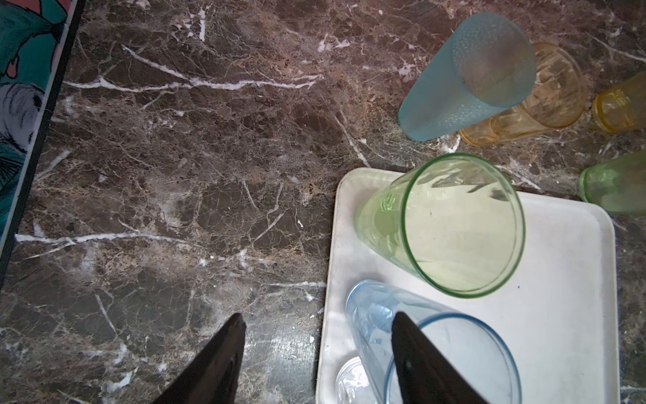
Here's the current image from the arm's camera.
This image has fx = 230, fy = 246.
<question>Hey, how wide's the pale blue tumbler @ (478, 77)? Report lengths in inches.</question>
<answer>2.8 in</answer>
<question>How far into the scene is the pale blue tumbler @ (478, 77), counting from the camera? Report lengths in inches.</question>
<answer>7.3 in</answer>
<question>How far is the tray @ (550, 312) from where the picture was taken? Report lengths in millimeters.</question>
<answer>294 mm</answer>
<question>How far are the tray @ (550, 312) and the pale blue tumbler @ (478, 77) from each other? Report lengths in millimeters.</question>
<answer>307 mm</answer>
